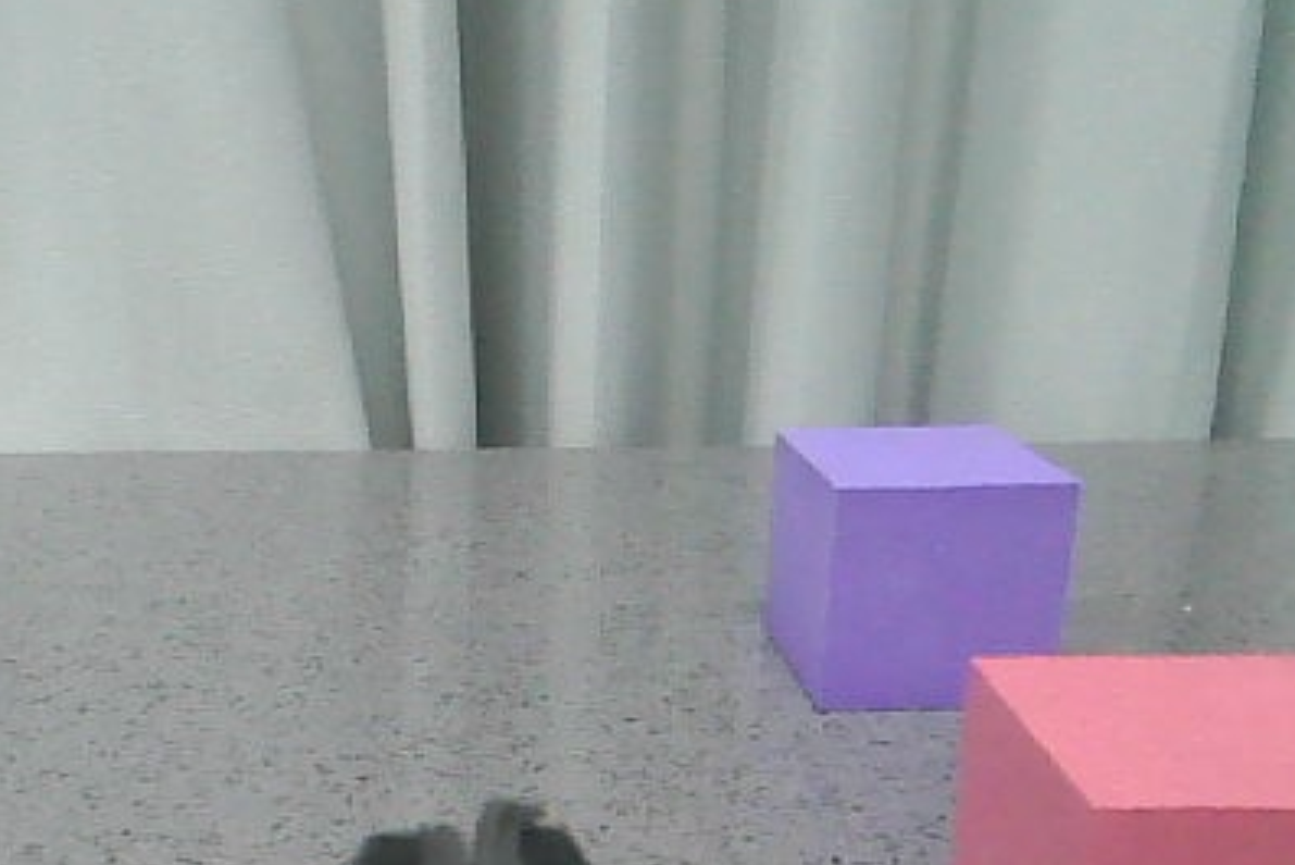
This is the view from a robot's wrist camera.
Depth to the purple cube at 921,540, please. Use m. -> 0.394m
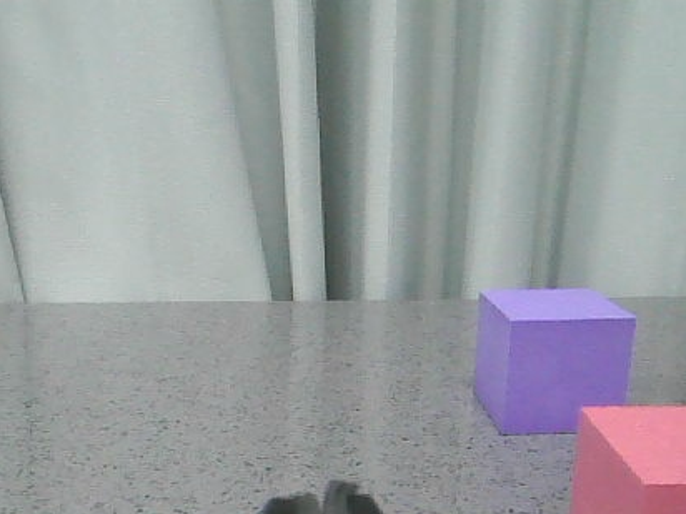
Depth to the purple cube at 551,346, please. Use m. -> 0.393m
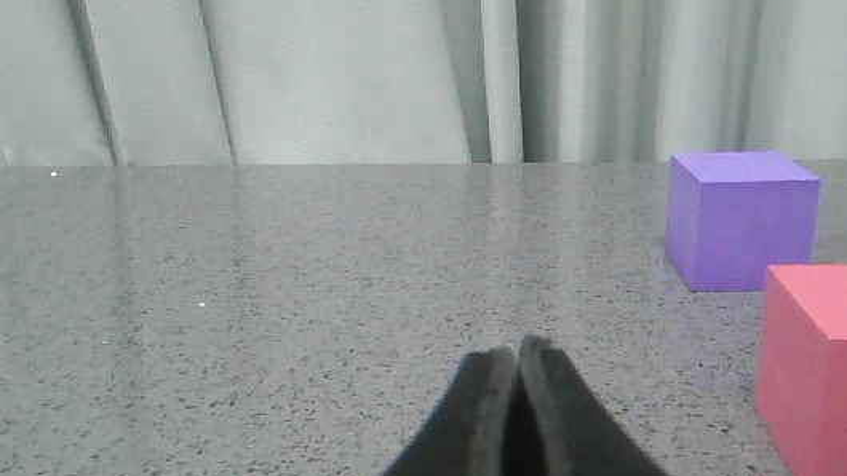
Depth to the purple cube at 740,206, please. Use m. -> 0.393m
